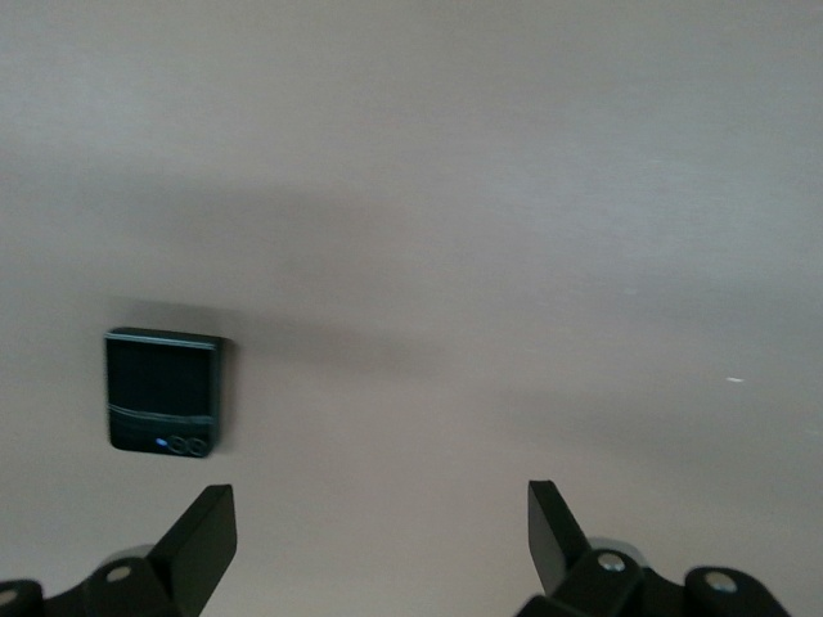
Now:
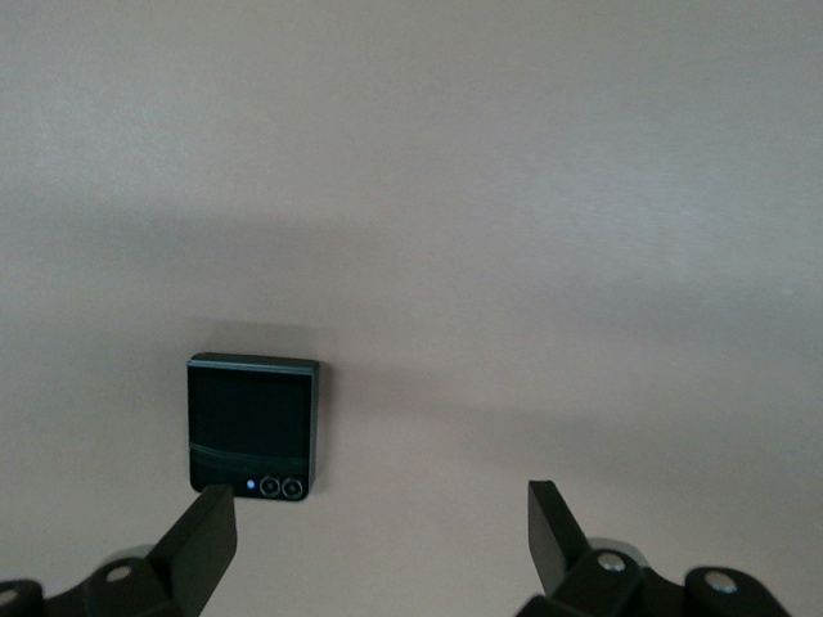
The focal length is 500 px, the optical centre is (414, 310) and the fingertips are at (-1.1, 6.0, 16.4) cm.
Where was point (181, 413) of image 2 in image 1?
[98, 374]
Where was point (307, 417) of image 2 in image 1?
[208, 385]
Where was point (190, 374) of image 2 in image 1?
[109, 345]
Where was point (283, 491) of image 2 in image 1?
[189, 449]
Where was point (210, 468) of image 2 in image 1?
[126, 427]
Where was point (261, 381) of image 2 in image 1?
[169, 353]
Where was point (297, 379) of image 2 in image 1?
[201, 353]
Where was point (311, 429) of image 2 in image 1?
[212, 397]
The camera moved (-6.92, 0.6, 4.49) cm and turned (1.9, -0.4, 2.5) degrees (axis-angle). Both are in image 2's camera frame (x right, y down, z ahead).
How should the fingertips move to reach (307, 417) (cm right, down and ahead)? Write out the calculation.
In image 1: (208, 385)
Lens distortion: small
Without the rotation = (208, 385) rotated by (-1.9, 0.4, -2.5) degrees = (215, 411)
Shift in x = 215 − 307 = -92 px
Pixels from centre = 215 − 414 = -199 px
Depth = (focal length × move right − pixels from centre × move ahead) / shift = (500 × (-6.92) − (-199) × 4.49) / (-92) = (-3460 − (-893.51)) / (-92) = -2566.49 / (-92) = 27.9 cm
Right of the camera = (x − centre x) × depth / focal length = (307 − 414) × 27.9 / 500 = -6.0 cm
Down from the camera = (y − centre y) × depth / focal length = (417 − 310) × 27.9 / 500 = 6.0 cm
Offset = (right, down, depth) − fingertips = (-6.0, 6.0, 27.9) − (-1.1, 6.0, 16.4) = (-4.9, 0.0, 11.5) cm
Would closing now pinch that exact spot? no
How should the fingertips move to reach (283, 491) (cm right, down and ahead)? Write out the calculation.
In image 1: (189, 449)
Lens distortion: small
Without the rotation = (189, 449) rotated by (-1.9, 0.4, -2.5) degrees = (198, 476)
Shift in x = 198 − 283 = -85 px
Pixels from centre = 198 − 414 = -216 px
Depth = (focal length × move right − pixels from centre × move ahead) / shift = (500 × (-6.92) − (-216) × 4.49) / (-85) = (-3460 − (-969.84)) / (-85) = -2490.16 / (-85) = 29.3 cm
Right of the camera ≈ -7.8 cm
Down from the camera ≈ 10.7 cm
Offset = (right, down, depth) − fingertips = (-7.8, 10.7, 29.3) − (-1.1, 6.0, 16.4) = (-6.7, 4.7, 12.9) cm
Would closing now pinch that exact spot? no
